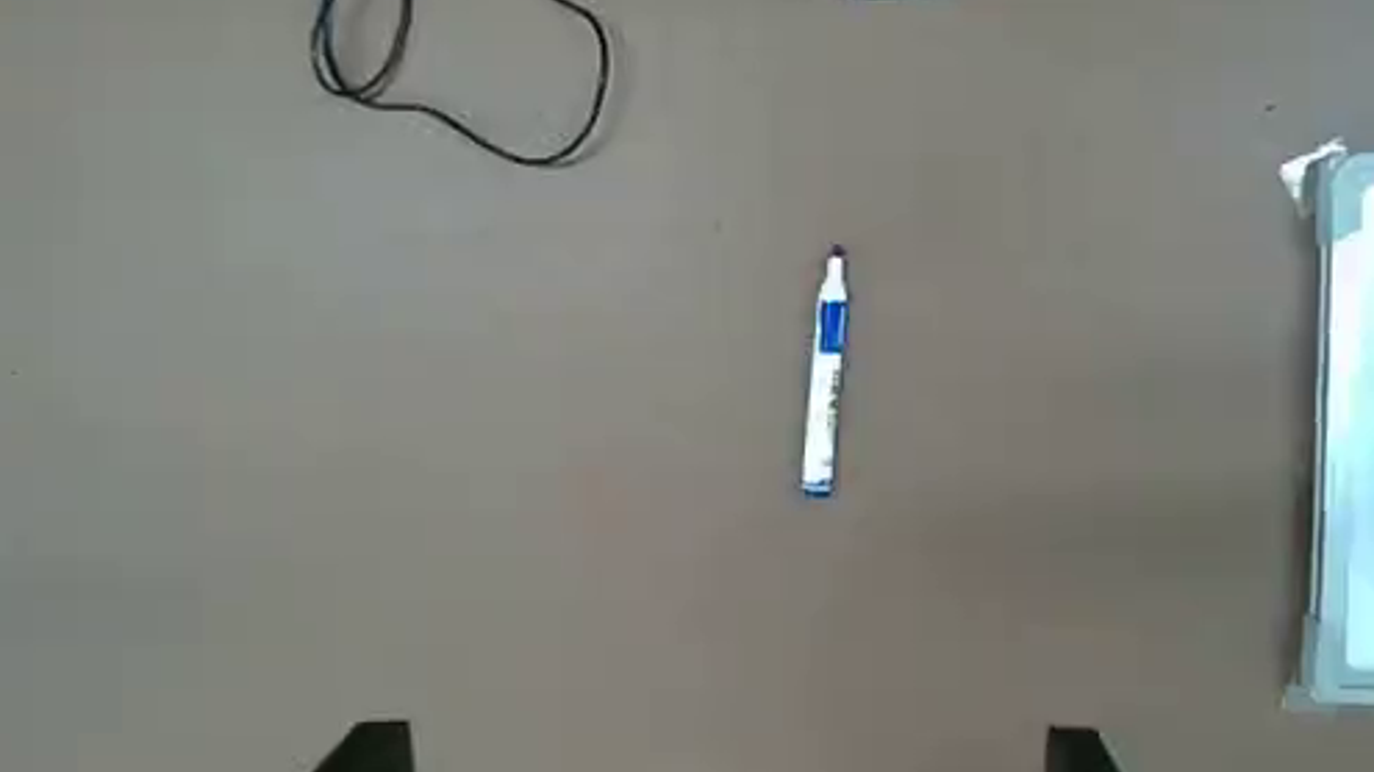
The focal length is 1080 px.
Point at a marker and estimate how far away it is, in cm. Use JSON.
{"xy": [834, 295], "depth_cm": 58.0}
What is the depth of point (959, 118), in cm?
57.8
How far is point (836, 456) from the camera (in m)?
0.597
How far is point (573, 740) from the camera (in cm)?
61.9
